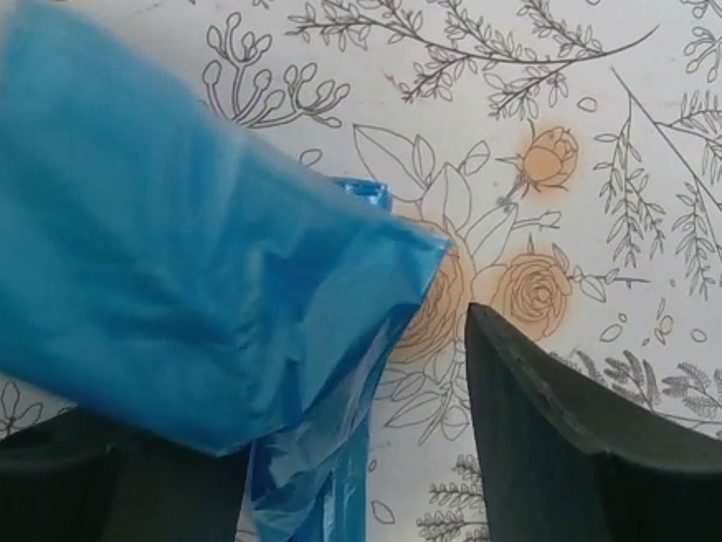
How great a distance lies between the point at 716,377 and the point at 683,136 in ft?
0.28

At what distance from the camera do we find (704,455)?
68 mm

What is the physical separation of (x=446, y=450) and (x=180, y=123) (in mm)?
123

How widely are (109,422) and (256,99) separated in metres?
0.08

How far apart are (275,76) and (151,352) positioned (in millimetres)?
78

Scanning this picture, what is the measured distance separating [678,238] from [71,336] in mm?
184

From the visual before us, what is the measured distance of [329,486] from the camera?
15.2 centimetres

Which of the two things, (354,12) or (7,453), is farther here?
(354,12)

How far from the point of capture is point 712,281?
21.6 cm

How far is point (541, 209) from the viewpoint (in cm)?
18.3

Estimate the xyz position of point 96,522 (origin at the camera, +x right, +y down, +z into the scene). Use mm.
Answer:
(-24, 23, 61)

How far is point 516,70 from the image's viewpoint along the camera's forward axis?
17.1 centimetres

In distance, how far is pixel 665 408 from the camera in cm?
21.7

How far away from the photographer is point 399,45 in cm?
15.7

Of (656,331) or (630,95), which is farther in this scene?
(656,331)

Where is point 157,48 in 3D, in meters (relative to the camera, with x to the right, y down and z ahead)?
(-0.043, -0.047, 0.135)

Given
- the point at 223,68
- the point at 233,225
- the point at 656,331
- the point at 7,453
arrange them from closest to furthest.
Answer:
the point at 7,453
the point at 233,225
the point at 223,68
the point at 656,331

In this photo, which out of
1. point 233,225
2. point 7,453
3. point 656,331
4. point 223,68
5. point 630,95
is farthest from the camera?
point 656,331

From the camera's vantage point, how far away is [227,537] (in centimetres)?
11.5

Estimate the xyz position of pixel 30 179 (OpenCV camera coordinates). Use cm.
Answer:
(-4.5, -1.2, 8.7)

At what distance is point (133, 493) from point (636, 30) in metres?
0.18

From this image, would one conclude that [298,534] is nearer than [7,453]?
No

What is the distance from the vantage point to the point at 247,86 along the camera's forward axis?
144mm
